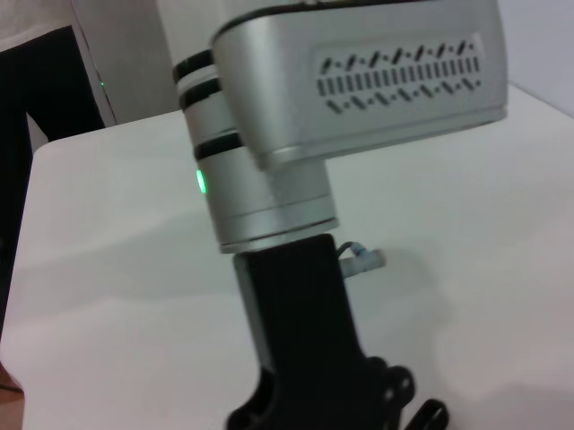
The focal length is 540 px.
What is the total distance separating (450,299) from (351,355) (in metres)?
0.188

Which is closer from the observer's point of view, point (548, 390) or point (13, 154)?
point (548, 390)

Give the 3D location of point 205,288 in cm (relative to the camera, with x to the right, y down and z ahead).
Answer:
(-7.1, 5.9, 44.3)

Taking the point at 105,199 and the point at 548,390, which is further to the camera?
the point at 105,199

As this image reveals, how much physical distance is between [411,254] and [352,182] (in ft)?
0.406

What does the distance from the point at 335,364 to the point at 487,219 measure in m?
0.289

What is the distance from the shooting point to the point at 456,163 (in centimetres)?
55.3

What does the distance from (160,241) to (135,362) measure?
0.138m

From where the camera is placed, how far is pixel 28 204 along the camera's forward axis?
0.578 m

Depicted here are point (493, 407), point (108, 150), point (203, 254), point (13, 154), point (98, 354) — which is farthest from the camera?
point (13, 154)

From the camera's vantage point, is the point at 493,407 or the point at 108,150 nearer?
the point at 493,407

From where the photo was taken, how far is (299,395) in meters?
0.232

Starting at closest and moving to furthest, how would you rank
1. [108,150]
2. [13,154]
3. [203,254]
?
1. [203,254]
2. [108,150]
3. [13,154]

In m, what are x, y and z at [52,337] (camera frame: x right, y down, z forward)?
(-0.183, 0.092, 0.418)

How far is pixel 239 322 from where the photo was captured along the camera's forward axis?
408 millimetres

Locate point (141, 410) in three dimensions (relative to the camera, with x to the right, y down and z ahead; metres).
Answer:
(-0.099, 0.127, 0.357)

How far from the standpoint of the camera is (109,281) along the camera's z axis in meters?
0.464

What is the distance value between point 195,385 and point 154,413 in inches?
1.19

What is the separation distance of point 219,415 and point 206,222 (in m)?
0.211

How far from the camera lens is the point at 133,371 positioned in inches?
15.08

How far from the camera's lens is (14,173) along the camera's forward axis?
3.670ft

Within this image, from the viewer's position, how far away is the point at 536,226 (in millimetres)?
462

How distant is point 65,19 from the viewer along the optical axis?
134.4 centimetres
